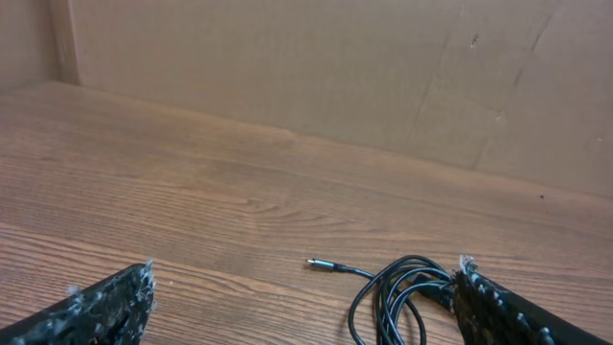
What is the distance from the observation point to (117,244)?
303 mm

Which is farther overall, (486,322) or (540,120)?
(540,120)

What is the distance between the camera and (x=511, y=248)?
0.415 meters

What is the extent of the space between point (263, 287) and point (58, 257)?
0.614 feet

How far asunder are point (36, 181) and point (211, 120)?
292 millimetres

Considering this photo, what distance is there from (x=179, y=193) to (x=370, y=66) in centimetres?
38.4

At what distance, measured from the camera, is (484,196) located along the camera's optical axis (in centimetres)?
52.9

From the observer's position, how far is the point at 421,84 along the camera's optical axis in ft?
1.843

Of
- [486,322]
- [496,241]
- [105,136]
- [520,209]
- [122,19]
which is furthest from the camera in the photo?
[122,19]

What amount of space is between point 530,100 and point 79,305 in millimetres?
686

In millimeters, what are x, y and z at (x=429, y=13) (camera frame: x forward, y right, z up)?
(509, 201, 262)

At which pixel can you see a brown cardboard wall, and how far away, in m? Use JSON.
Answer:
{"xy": [335, 67], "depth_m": 0.561}

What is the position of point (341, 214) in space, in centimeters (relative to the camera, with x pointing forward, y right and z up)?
(41.3, 4.5, -5.4)

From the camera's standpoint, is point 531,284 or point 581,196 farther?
point 581,196

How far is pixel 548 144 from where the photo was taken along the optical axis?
0.591 meters

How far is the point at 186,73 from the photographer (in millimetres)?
591

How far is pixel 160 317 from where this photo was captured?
24.8cm

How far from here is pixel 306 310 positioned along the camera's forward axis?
27.8 cm

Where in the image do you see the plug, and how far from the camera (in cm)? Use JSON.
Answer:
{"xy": [321, 264], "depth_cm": 32.2}
